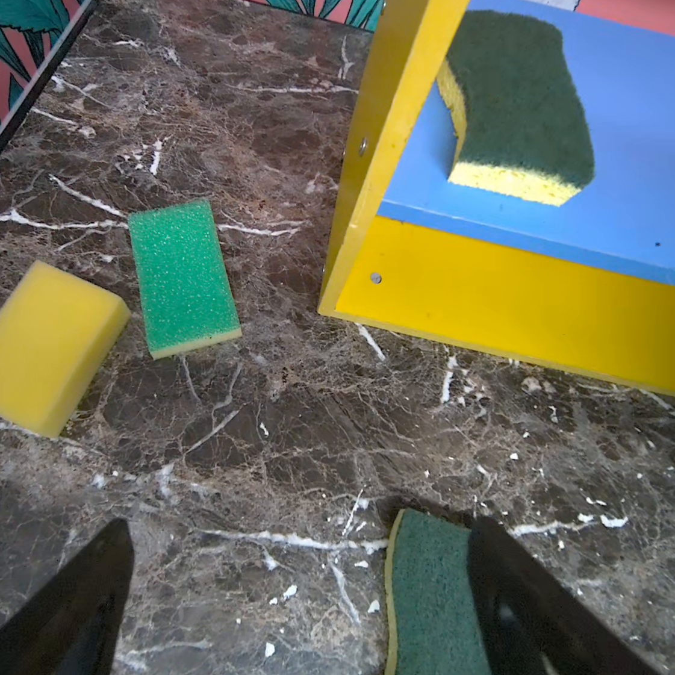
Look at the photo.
1. which direction does the wavy dark-green-on-yellow sponge seen at x=507, y=87 need to be dragged to reach the yellow foam block seen at x=24, y=373, right or left?
Left.
2. Is the wavy dark-green-on-yellow sponge seen at x=507, y=87 down or up from the bright green sponge seen at x=185, y=293, going by the image?
Up.
3. So the gripper opens to 10 centimeters. Is the bright green sponge seen at x=185, y=293 narrow enough for it? True or false?
True.
4. Keeping the bright green sponge seen at x=185, y=293 where it is, which way must the yellow foam block seen at x=24, y=373 be moved to reach it, right or left?
Right.
